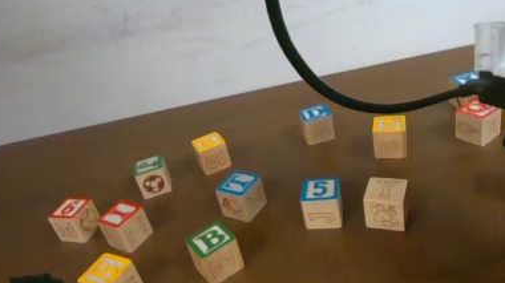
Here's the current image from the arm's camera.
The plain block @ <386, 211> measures 3.1 cm across.
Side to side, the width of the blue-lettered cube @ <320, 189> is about 3.1 cm.
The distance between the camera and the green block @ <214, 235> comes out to 32.6 cm.
